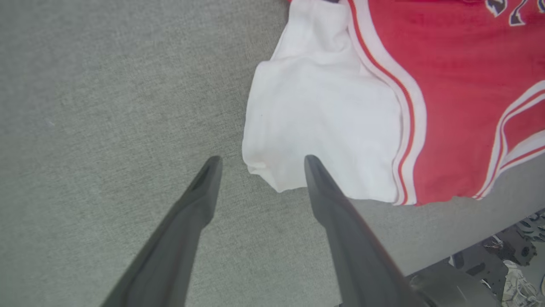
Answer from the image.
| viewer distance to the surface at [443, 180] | 16 cm |
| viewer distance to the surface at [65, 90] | 14 cm |
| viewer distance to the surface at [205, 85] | 14 cm |
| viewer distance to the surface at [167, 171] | 15 cm |
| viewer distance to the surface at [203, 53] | 14 cm |
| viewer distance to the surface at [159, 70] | 14 cm |
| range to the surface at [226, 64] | 14 cm |
